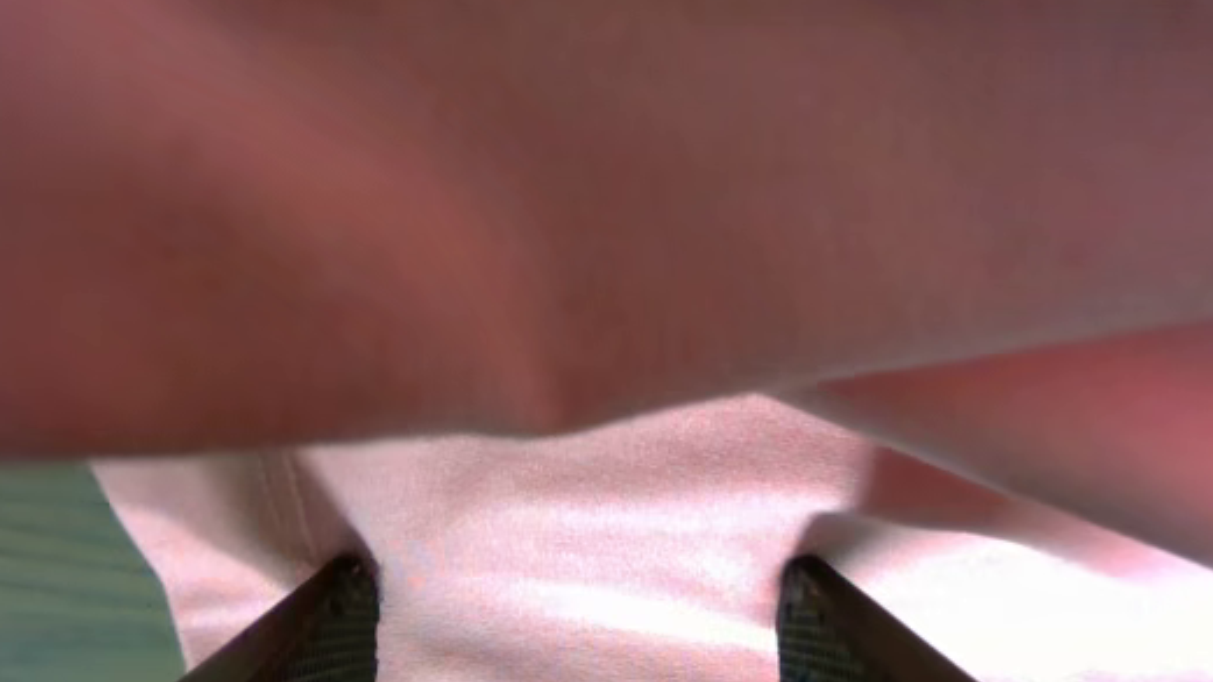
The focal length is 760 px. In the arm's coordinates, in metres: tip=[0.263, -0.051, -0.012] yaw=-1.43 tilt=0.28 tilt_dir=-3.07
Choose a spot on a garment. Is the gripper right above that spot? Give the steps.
Garment: pixel (585, 550)
Spot straight below the gripper: (556, 576)
Offset right in the picture ≈ 0.004 m
Offset up in the picture ≈ 0.004 m
Picture right, in the arm's axes = (cos(yaw), sin(yaw)) = (cos(-1.43), sin(-1.43)) = (0.140, -0.990)
Picture up, in the arm's axes = (-sin(yaw), cos(yaw)) = (0.990, 0.140)
Move = offset right · picture right + offset up · picture up = 0.004 · (0.140, -0.990) + 0.004 · (0.990, 0.140) = (0.005, -0.003) m
New position = tip + move = (0.263, -0.051) + (0.005, -0.003) = (0.268, -0.054) m
Length of the move = √(0.005² + (-0.003)²) = 0.006 m
Lined up (within 0.02 m)? 0.006 < 0.02, so yes
